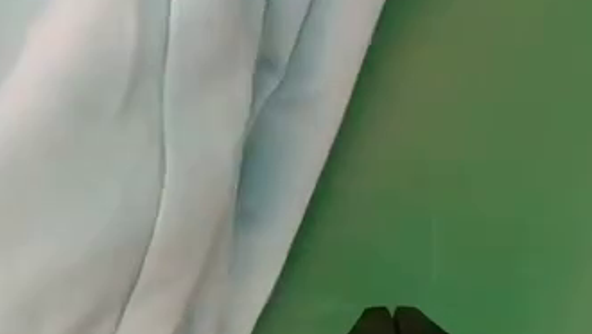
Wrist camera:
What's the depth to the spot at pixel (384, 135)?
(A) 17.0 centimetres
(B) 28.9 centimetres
A
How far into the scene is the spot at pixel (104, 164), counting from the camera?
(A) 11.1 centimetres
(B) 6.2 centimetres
A
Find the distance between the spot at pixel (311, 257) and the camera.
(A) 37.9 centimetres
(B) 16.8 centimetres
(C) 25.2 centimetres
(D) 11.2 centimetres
B
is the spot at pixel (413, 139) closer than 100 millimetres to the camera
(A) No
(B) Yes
A
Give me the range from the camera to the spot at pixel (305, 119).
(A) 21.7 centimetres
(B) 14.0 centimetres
B
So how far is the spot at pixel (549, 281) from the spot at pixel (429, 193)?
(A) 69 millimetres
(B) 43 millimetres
B
